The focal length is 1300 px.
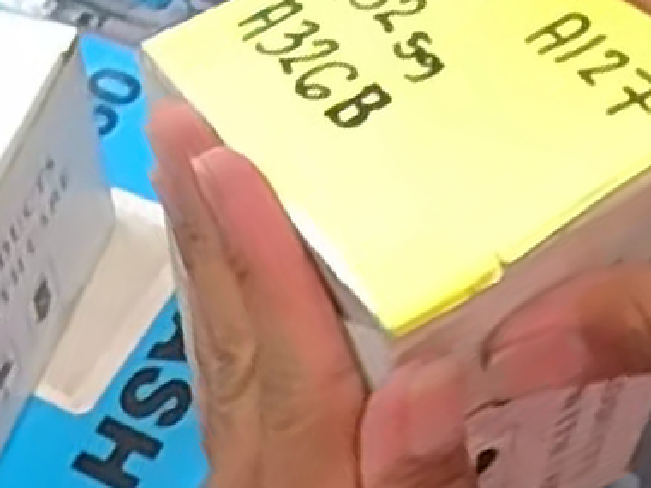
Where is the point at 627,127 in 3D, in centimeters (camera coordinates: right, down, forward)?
(6.0, -2.3, 26.3)

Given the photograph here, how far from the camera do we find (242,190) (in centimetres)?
25.3

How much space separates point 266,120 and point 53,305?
175 mm

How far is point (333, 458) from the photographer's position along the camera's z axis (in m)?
0.256

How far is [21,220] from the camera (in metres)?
0.373

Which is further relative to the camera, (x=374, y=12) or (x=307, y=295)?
(x=374, y=12)

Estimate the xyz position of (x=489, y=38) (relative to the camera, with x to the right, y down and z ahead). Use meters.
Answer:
(0.035, -0.044, 0.280)

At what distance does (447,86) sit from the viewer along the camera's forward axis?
0.273 m

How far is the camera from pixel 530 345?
26.6cm

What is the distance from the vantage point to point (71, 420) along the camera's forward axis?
0.418 meters

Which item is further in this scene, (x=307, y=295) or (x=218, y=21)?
(x=218, y=21)

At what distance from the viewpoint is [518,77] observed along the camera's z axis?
10.79 inches

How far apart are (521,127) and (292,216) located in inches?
2.02

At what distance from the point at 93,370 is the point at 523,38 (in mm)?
210

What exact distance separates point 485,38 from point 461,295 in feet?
0.212

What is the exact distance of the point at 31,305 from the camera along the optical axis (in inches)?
15.82

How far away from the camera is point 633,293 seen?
26.3 cm

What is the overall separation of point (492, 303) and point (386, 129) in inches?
1.63

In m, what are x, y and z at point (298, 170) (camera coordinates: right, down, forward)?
(-0.005, -0.015, 0.259)

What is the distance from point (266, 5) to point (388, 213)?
6.2cm
